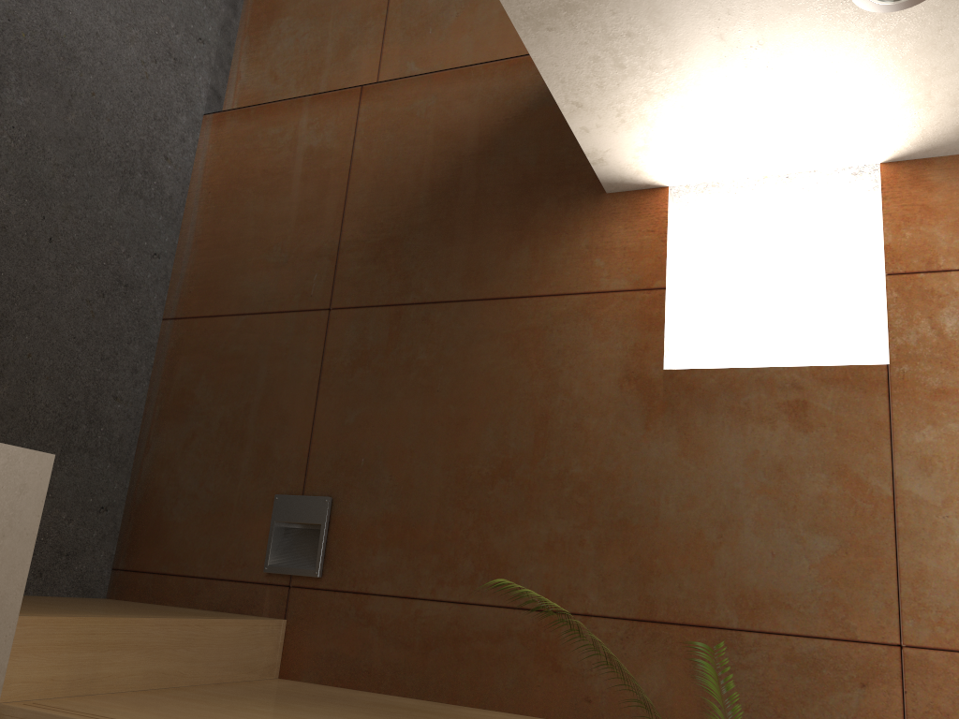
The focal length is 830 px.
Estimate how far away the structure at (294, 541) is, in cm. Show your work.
Endpoints: (303, 495), (292, 575)
True span ≈ 27.2 cm
Apparent span = √((303 - 292)² + (575 - 495)²) = 81 px
Depth = focal length × true span / apparent span = 830 × 27.2 / 81 = 278.7 cm
